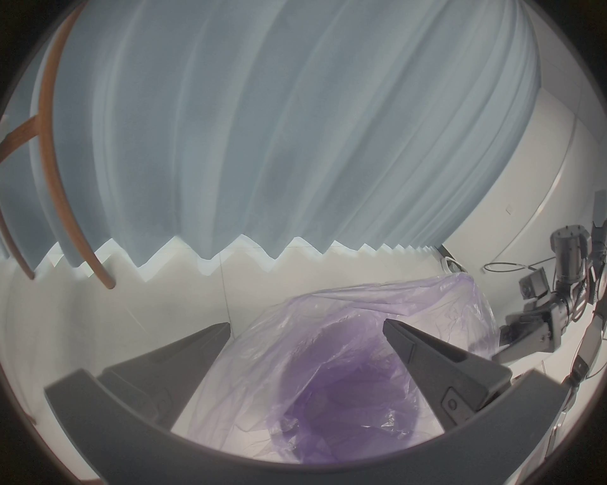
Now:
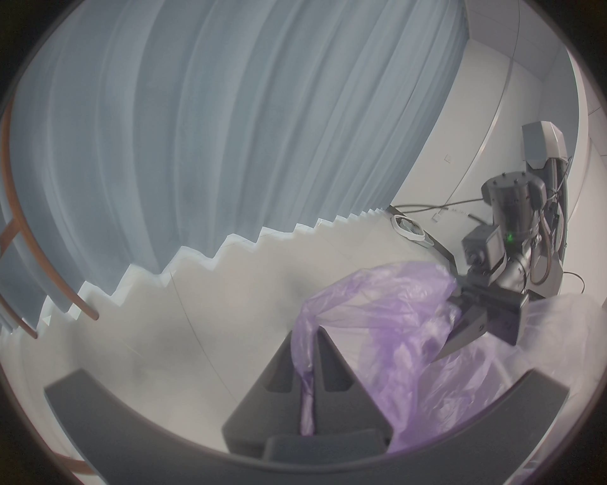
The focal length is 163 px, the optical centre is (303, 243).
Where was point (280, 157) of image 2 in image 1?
[388, 166]
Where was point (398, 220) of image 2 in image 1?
[449, 262]
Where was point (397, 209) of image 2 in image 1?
[448, 252]
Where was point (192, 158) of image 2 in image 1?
[302, 133]
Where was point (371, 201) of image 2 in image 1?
[431, 237]
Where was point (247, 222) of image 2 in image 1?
[322, 229]
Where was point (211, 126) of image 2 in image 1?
[343, 102]
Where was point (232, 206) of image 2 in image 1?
[314, 206]
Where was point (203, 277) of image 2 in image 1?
[259, 277]
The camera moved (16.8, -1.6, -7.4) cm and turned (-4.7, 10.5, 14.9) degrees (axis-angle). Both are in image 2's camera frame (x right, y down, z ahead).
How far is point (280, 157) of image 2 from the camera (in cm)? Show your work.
Same point in image 1: (388, 166)
Lens distortion: too large to triangulate
Depth by eye ≈ 47.7 cm
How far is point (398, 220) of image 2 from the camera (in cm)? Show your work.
Same point in image 1: (449, 262)
Lens distortion: too large to triangulate
Depth by eye ≈ 170.8 cm
